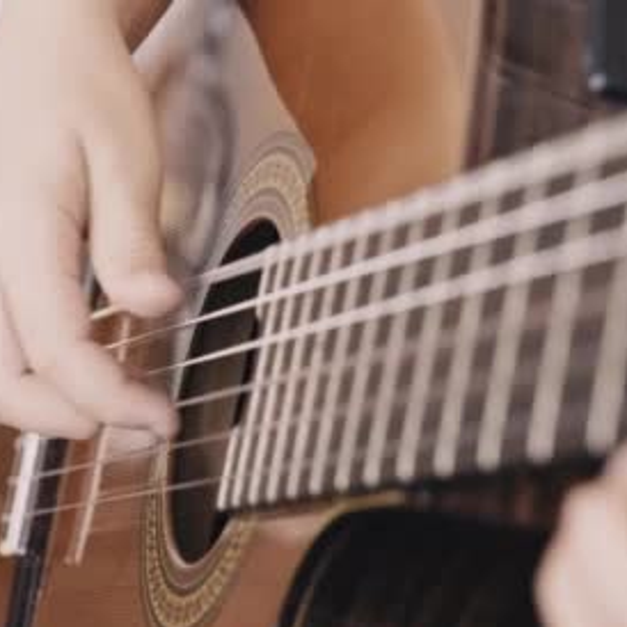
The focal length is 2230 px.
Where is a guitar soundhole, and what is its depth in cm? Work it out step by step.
Location: (213, 401)
Edge pixels: (184, 559), (252, 225)
Apparent size = √((252 − 184)² + (559 − 225)²) = 341 px
Actual size ≈ 8.2 cm
Depth = focal length × actual size ÷ apparent size = 2230 × 8.2 ÷ 341 = 53.6 cm
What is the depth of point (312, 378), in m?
0.432
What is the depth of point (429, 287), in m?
0.386
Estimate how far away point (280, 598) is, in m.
0.494
